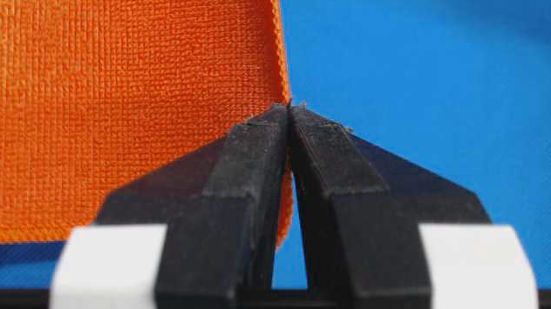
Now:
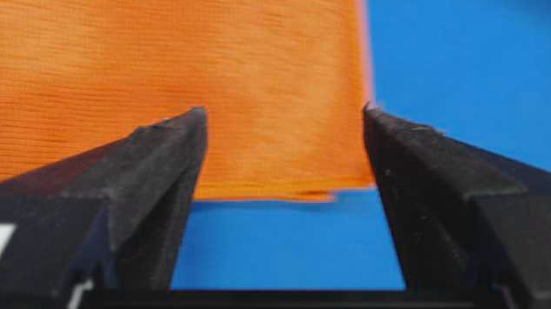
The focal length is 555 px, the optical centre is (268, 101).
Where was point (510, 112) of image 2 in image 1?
[452, 108]
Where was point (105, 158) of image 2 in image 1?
on the gripper
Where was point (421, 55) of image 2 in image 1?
[354, 48]
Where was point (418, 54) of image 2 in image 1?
[350, 47]
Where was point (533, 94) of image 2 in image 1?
[476, 88]
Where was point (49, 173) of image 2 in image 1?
on the gripper
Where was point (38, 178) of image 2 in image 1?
on the gripper
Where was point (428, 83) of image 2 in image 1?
[362, 79]
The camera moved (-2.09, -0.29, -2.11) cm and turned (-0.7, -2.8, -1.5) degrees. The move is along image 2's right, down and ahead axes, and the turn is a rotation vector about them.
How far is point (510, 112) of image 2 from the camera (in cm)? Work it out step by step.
Same point in image 1: (452, 108)
Lens distortion: small
Without the rotation = (452, 108) rotated by (0.7, 2.8, 1.5) degrees = (482, 107)
Shift in x = 482 - 510 = -28 px
Pixels from centre = 482 - 268 = 214 px
Depth = (focal length * move right - pixels from centre * move ahead) / shift = (555 * (-2.09) - 214 * (-2.11)) / (-28) = (-1159.95 - (-451.54)) / (-28) = -708.41 / (-28) = 25.3 cm
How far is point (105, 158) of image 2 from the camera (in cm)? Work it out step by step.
Same point in image 1: it moves with the camera, so can't triangulate
Estimated depth ~ 10.3 cm
